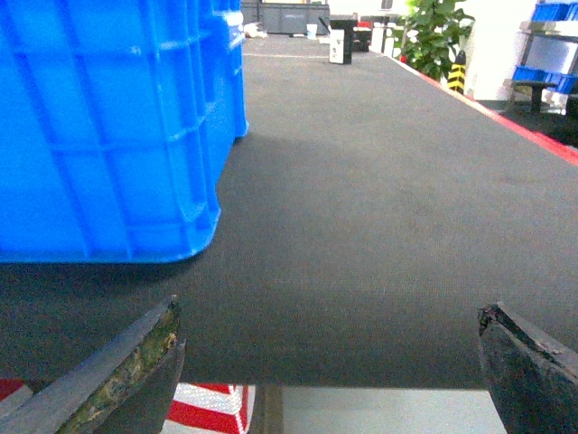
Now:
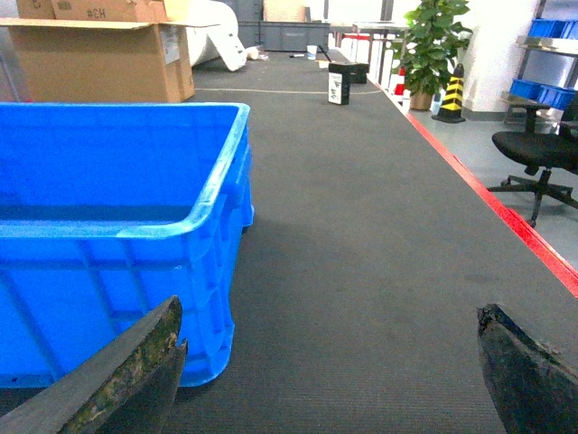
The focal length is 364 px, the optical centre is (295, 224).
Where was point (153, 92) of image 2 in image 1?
hidden
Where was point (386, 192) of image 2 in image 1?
[395, 120]
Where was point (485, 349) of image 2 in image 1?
on the gripper
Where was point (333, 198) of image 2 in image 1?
[337, 123]
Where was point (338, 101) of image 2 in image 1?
[340, 60]
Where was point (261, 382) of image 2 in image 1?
[252, 264]
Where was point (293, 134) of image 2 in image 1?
[292, 81]
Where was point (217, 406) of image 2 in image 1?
[194, 285]
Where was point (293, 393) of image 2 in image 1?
[293, 274]
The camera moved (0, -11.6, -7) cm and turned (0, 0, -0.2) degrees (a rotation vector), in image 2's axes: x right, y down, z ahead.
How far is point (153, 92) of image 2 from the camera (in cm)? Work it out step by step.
In image 1: hidden, so can't triangulate
Depth ~ 112.9 cm
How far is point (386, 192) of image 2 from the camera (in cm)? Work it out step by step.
In image 1: (395, 120)
Lens distortion: small
With the camera's turn undone = (395, 120) rotated by (0, 0, 0.2) degrees = (395, 120)
Disparity in y = 120 - 192 = -72 px
Pixels from centre = 120 - 224 = -104 px
Depth = (focal length * move down - pixels from centre * move ahead) / disparity = (364 * (-11.6) - (-104) * (-7)) / (-72) = (-4222.4 - 728) / (-72) = -4950.4 / (-72) = 68.8 cm
